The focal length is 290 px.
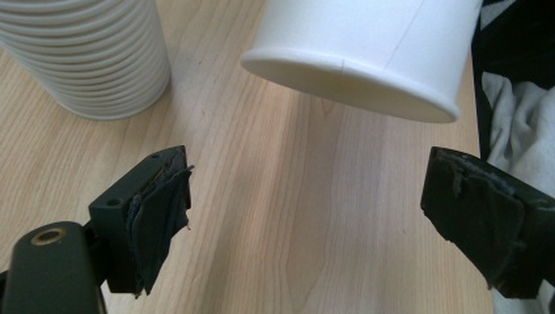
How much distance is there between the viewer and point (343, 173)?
19.0 cm

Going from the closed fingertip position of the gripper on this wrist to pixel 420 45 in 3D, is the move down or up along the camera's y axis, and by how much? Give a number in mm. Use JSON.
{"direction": "up", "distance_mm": 29}

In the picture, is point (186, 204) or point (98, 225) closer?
point (98, 225)

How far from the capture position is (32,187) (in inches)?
5.93

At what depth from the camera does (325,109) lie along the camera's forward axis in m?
0.205

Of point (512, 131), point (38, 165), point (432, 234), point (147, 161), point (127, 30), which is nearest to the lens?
point (147, 161)

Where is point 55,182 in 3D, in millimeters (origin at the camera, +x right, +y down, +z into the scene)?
(-121, 14, 154)

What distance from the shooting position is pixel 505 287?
2.72 inches

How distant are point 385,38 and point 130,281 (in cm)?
8.4

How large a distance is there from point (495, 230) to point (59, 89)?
18.9 cm

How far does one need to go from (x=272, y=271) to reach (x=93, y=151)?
124mm

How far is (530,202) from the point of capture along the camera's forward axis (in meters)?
0.064

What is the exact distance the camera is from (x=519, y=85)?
0.964ft

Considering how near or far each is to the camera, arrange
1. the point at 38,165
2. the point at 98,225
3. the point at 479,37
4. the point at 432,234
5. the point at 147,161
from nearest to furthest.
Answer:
1. the point at 98,225
2. the point at 147,161
3. the point at 38,165
4. the point at 432,234
5. the point at 479,37

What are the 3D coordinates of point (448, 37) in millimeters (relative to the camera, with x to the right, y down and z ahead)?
(43, -30, 71)

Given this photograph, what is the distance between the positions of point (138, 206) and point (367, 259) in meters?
0.146

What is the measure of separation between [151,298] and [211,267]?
0.033 metres

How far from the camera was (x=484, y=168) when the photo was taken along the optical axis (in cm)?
8.0

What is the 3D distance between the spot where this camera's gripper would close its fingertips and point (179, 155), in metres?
0.046

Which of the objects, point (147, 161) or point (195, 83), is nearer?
point (147, 161)

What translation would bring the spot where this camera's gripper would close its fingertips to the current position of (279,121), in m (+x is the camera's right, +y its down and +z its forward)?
(-0.009, -0.027, 0.082)

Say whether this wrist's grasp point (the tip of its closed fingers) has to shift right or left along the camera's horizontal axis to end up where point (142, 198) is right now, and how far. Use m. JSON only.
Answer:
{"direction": "left", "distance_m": 0.043}

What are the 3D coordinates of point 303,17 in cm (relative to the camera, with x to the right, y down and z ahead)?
(0.6, -3.4, 6.9)

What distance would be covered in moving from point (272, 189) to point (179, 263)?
6.7 cm

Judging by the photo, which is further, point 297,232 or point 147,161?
point 297,232

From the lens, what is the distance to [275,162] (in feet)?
0.600

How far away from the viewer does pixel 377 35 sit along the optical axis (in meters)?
0.066
